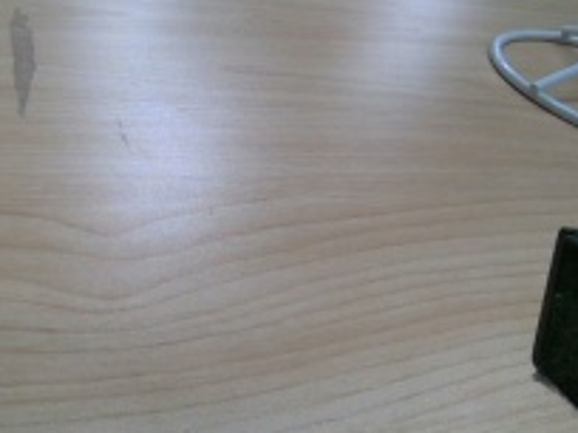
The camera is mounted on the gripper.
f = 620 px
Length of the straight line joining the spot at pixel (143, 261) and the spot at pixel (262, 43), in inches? About 6.7 inches.
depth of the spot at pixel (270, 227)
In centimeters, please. About 20.0 centimeters.
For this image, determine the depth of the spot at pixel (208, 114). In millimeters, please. About 243 millimeters.
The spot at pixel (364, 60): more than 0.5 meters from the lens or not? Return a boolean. False
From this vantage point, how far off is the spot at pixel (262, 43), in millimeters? About 308 millimeters.
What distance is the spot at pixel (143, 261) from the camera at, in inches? About 6.8 inches.
